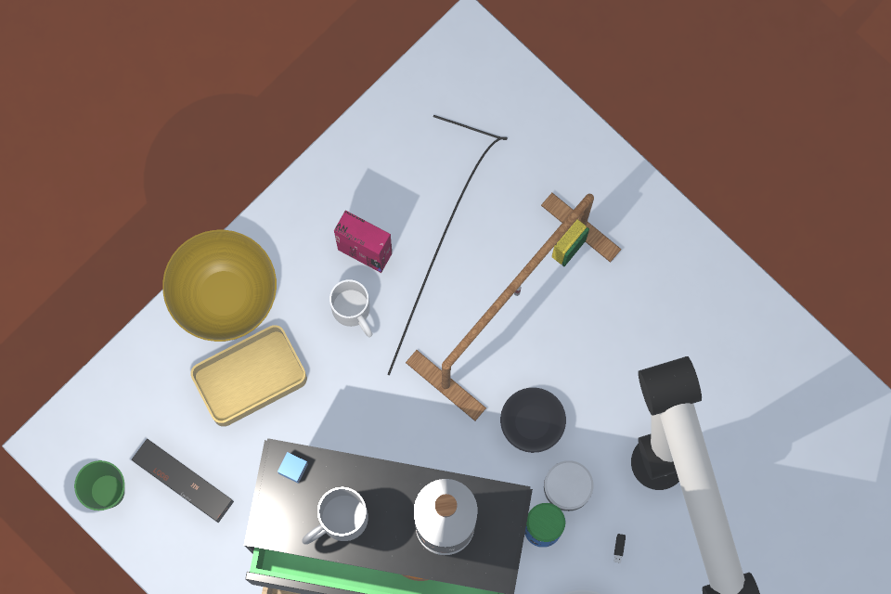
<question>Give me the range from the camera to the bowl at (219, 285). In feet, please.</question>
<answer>13.0 feet, roughly.</answer>
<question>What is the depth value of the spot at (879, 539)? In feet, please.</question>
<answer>About 12.7 feet from the camera.</answer>
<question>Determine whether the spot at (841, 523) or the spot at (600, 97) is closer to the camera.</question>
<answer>Pretty sure it's the spot at (841, 523).</answer>
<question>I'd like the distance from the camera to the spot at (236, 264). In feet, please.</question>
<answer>The spot at (236, 264) sits about 13.0 feet away.</answer>
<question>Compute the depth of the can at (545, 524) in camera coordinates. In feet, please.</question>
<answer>Its depth is about 12.3 feet.</answer>
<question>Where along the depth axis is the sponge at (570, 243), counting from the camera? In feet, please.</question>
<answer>It's 12.5 feet away.</answer>
